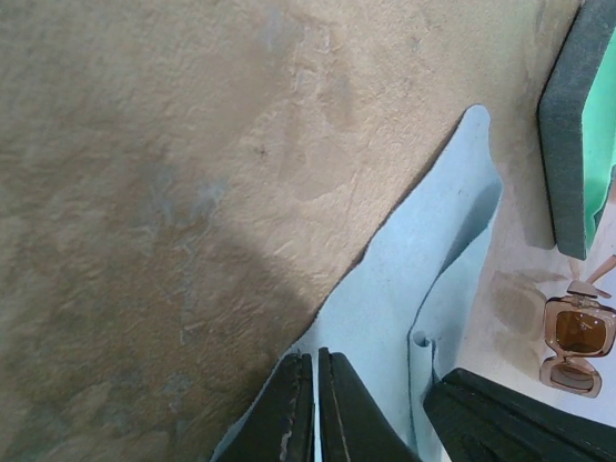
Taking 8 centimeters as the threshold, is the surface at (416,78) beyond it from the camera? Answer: yes
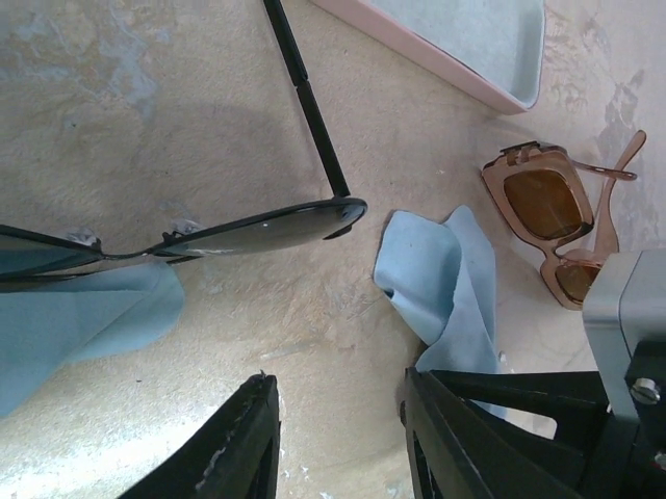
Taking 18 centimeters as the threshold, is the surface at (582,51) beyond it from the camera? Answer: yes
